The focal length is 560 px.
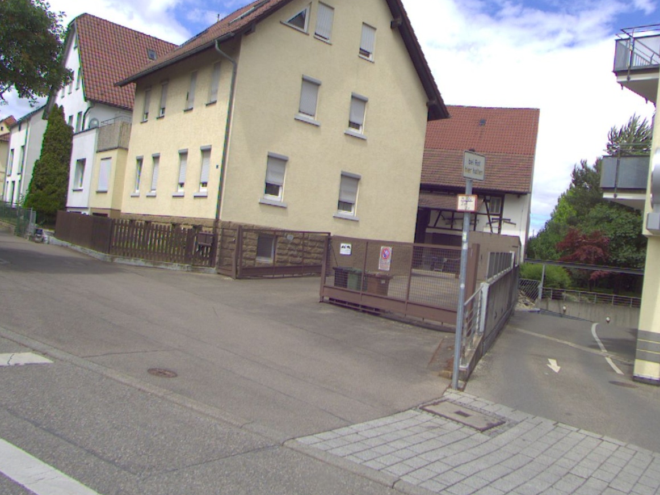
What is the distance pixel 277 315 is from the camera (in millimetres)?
11509

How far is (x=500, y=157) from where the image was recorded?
39538 mm

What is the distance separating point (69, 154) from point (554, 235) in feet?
110

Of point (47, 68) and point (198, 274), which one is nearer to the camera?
point (47, 68)

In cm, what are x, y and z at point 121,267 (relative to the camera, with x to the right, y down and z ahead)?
(-624, 59, 1737)

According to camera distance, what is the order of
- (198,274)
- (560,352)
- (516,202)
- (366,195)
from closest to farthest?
(560,352) < (198,274) < (366,195) < (516,202)

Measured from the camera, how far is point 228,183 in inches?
739

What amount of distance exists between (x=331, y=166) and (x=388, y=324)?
10.7m

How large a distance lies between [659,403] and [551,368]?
2033 millimetres

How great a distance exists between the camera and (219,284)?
53.0 feet

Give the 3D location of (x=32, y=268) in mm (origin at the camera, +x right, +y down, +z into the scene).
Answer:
(-7290, 495, 14379)

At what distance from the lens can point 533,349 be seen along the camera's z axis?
12604 millimetres

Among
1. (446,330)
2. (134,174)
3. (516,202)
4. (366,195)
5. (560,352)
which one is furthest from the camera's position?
(516,202)

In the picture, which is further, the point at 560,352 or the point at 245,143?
the point at 245,143

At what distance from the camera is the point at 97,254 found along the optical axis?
62.0ft

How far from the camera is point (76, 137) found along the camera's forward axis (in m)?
32.1

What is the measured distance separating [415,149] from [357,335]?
15.3 m

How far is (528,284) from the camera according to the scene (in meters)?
30.2

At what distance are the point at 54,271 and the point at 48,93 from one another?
4.07 metres

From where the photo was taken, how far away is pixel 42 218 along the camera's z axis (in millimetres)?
31910

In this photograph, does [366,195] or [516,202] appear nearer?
[366,195]

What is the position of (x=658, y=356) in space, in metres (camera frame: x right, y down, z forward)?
(5.82, 1.86, 9.51)

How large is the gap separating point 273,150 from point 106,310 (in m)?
11.0
